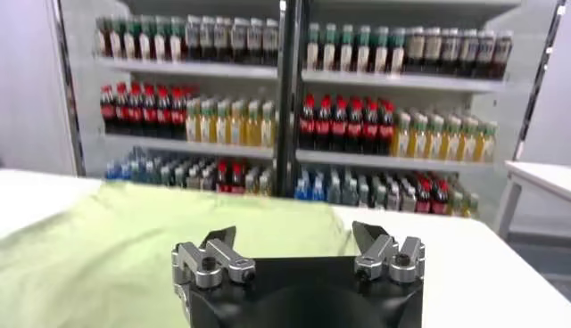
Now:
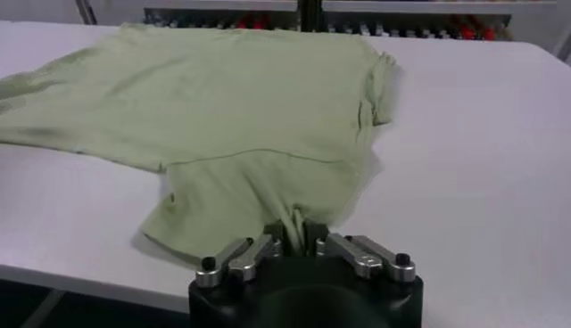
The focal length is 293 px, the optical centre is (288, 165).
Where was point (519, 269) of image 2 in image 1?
out of view
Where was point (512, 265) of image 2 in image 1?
out of view
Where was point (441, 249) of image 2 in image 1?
out of view
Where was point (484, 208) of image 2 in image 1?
out of view
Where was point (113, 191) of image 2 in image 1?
out of view
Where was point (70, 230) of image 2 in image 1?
out of view
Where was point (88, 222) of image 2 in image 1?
out of view
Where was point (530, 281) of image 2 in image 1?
out of view
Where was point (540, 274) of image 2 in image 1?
out of view
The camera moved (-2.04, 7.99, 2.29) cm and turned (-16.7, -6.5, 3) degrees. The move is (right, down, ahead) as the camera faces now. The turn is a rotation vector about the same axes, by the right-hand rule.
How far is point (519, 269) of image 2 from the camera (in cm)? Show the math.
Same point in image 1: out of view, so can't triangulate
Estimated depth ~ 24.8 cm
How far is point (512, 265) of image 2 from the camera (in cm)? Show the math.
Same point in image 1: out of view, so can't triangulate
Estimated depth ~ 25.0 cm
